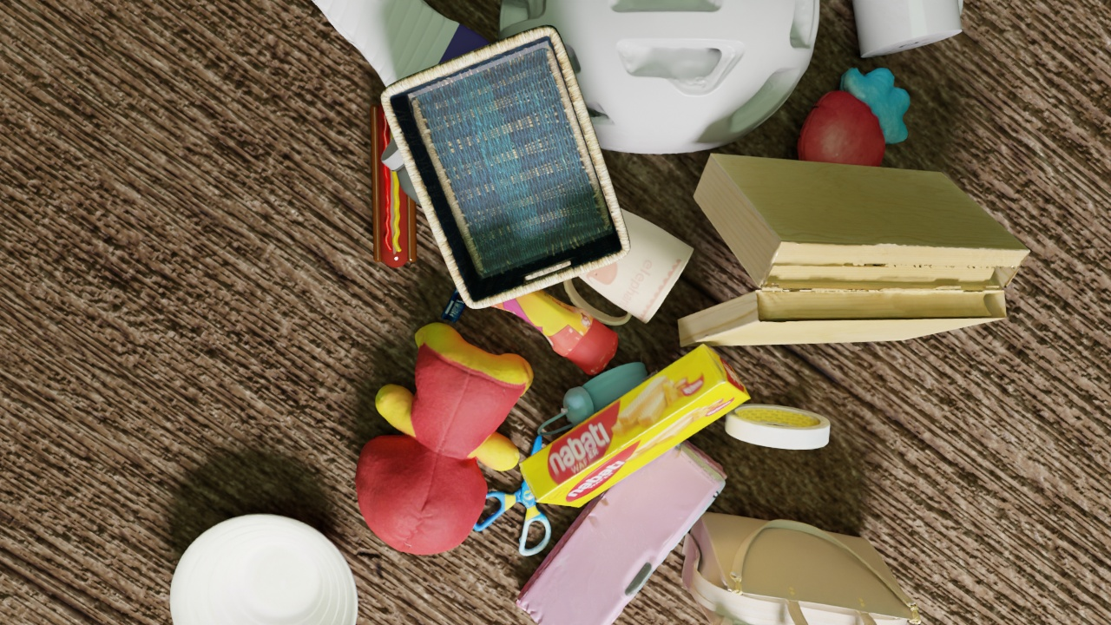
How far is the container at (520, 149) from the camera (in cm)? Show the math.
Edge pixels: (465, 55), (551, 285)
True size: about 19.8 cm
Apparent size = sqrt((551 - 465)^2 + (285 - 55)^2) = 246 px
Focal length: about 800 px
Distance = focal length * true size / apparent size = 800 * 19.8 / 246 = 64.4 cm
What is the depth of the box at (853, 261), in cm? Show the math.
Edge pixels: (729, 250), (1028, 250)
True size: about 25.2 cm
Apparent size = 1028 - 729 = 299 px
Distance = focal length * true size / apparent size = 800 * 25.2 / 299 = 67.4 cm
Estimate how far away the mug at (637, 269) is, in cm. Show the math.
Edge pixels: (656, 225), (595, 318)
True size: about 10.3 cm
Apparent size = sqrt((656 - 595)^2 + (318 - 225)^2) = 111 px
Distance = focal length * true size / apparent size = 800 * 10.3 / 111 = 74.2 cm
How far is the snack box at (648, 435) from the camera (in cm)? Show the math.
Edge pixels: (532, 493), (730, 367)
True size: about 21.2 cm
Apparent size = sqrt((730 - 532)^2 + (493 - 367)^2) = 235 px
Distance = focal length * true size / apparent size = 800 * 21.2 / 235 = 72.2 cm
